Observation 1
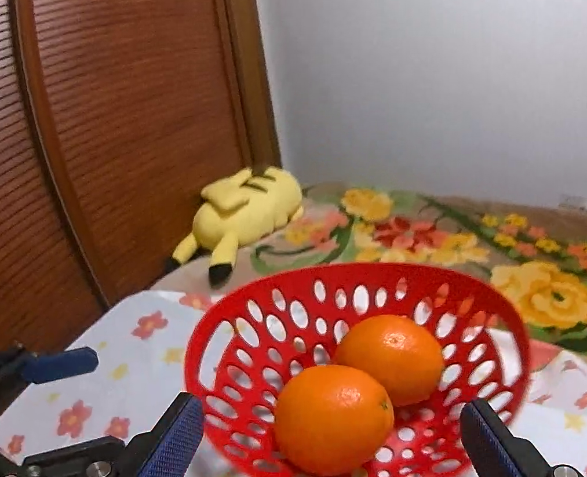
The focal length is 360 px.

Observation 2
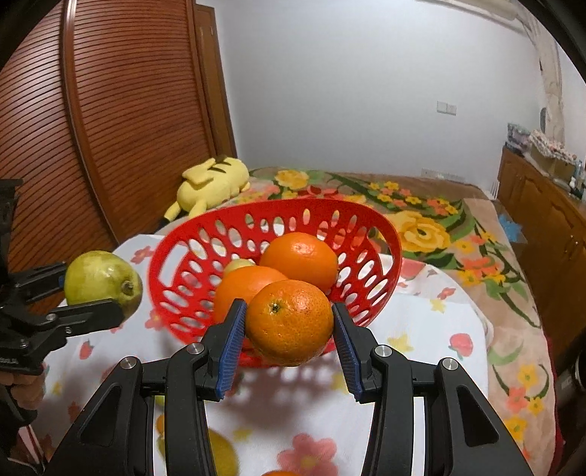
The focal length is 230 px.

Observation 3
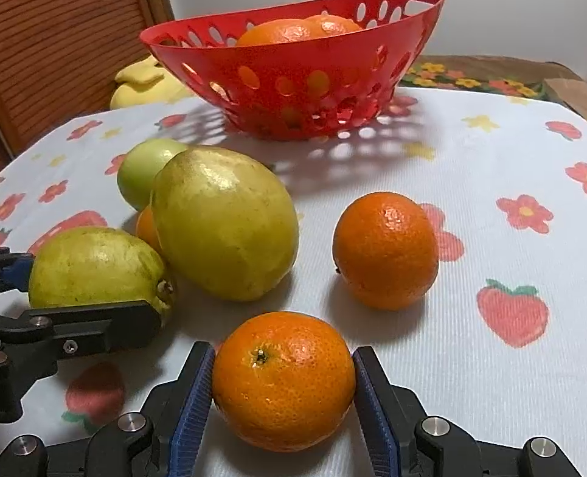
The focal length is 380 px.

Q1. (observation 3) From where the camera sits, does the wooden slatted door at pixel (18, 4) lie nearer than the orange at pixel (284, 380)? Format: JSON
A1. {"value": false}

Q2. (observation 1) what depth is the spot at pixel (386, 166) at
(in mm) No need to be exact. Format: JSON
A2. {"value_mm": 2119}

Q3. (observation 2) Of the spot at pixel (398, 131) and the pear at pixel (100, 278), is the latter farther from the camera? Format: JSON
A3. {"value": false}

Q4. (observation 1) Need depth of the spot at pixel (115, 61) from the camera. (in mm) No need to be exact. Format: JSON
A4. {"value_mm": 794}

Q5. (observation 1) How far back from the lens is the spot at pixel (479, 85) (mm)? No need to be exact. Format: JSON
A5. {"value_mm": 1590}

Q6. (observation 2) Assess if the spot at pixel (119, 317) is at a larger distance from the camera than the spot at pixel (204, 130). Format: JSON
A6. {"value": false}

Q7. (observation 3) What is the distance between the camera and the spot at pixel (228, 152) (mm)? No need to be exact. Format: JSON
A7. {"value_mm": 153}

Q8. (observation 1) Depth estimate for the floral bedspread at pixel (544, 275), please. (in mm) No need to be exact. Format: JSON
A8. {"value_mm": 804}

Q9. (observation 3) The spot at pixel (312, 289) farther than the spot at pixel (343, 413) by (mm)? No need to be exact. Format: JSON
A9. {"value_mm": 67}

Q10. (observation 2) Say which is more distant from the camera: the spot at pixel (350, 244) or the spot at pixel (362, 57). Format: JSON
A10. {"value": "spot at pixel (362, 57)"}

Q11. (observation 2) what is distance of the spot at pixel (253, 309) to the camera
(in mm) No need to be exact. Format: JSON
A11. {"value_mm": 106}

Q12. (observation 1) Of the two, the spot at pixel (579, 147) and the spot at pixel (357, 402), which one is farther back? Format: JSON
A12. {"value": "spot at pixel (579, 147)"}

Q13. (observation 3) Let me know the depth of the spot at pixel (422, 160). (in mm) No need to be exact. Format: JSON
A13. {"value_mm": 238}

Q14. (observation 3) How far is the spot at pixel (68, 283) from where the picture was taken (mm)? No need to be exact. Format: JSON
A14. {"value_mm": 126}

